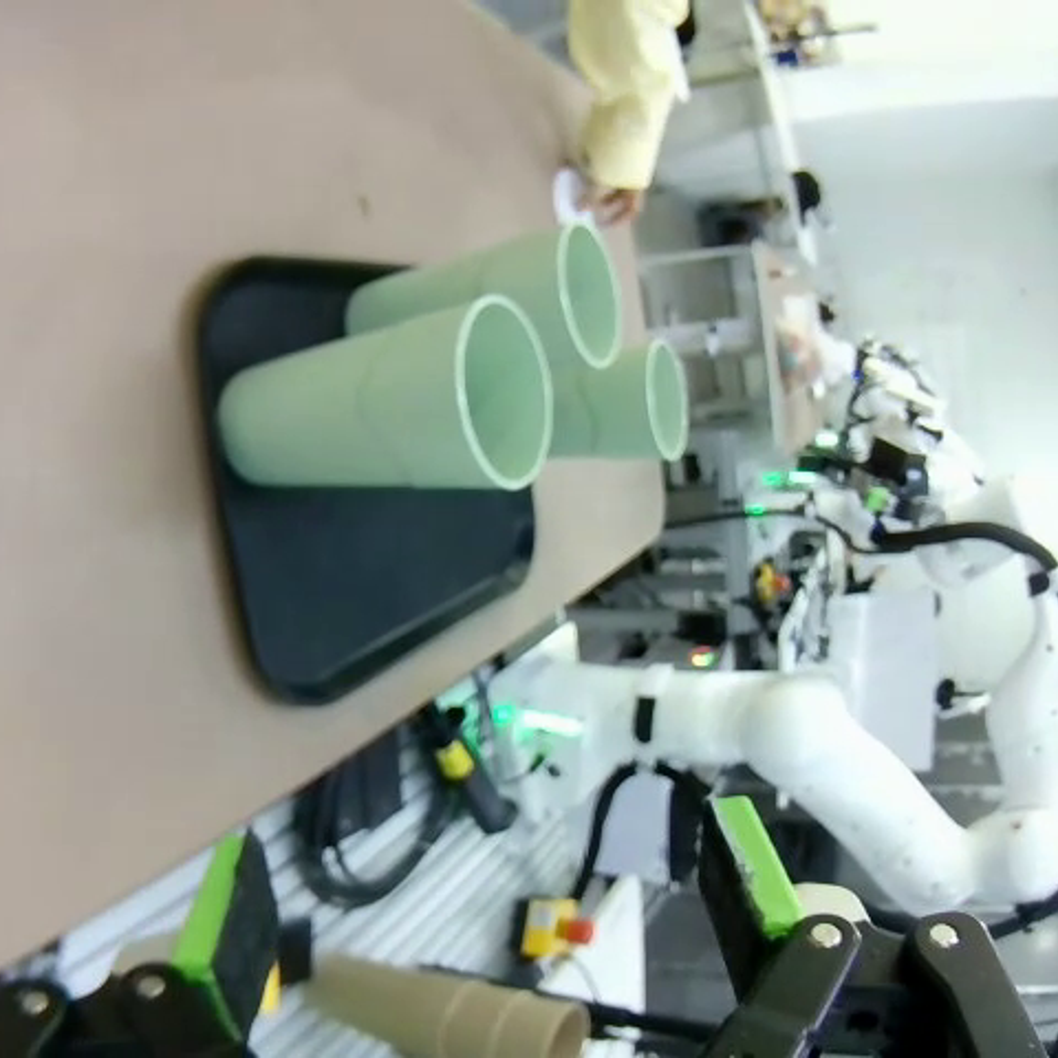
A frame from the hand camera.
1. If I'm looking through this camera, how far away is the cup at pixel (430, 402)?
12.9 inches
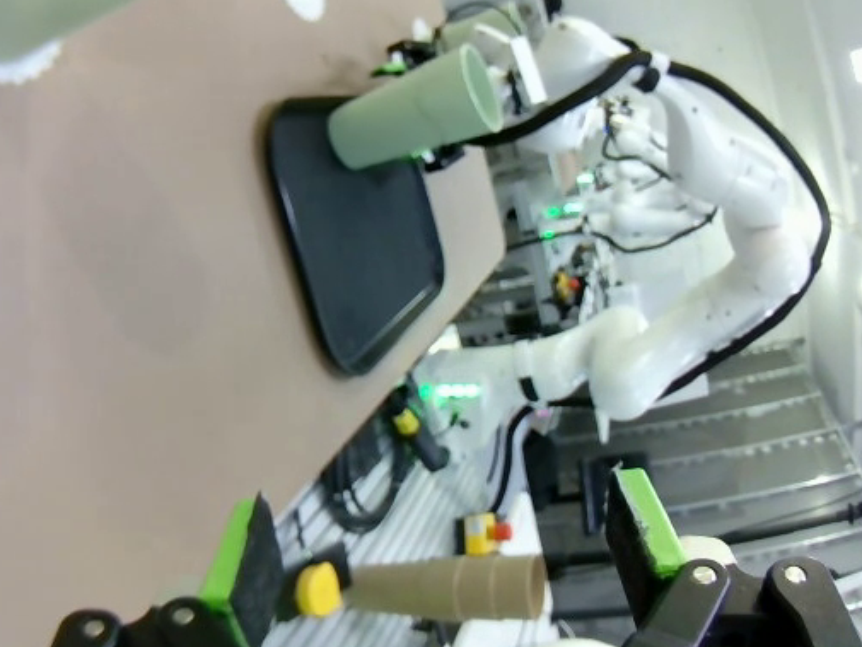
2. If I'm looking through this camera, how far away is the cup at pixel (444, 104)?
21.8 inches
